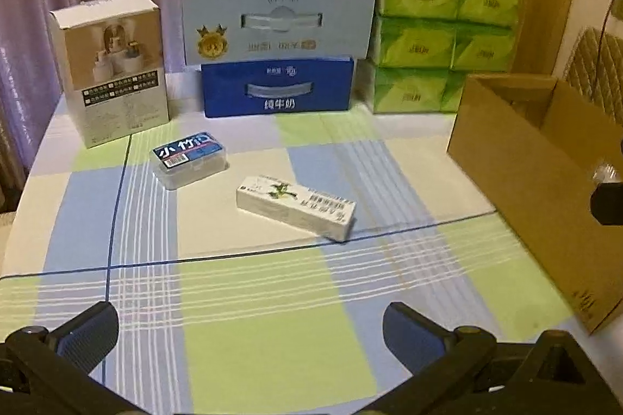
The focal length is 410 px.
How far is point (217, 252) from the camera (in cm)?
41.6
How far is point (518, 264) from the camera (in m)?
0.393
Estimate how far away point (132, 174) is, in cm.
50.8
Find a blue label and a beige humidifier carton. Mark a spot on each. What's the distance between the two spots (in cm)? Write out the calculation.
Blue label: pixel (184, 150), depth ~ 49.4 cm
Beige humidifier carton: pixel (105, 43), depth ~ 47.0 cm
Difference in the image plane ~ 17.7 cm
Depth difference = 49.4 - 47.0 = 2.4 cm
Total distance = sqrt(difference in the image plane**2 + depth difference**2) = sqrt(17.7**2 + 2.4**2) = 17.9 cm
